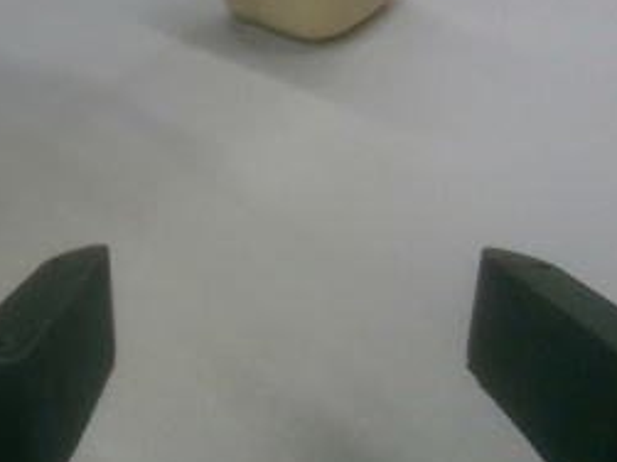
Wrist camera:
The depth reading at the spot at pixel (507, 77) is 25.8 cm.
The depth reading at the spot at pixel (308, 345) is 16.2 cm.
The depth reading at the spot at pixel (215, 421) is 14.5 cm.
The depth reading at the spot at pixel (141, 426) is 14.3 cm.
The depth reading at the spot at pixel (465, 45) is 27.9 cm.
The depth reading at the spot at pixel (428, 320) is 16.8 cm.
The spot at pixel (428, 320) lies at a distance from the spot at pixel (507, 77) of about 14.3 cm.
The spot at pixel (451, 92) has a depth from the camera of 25.0 cm.
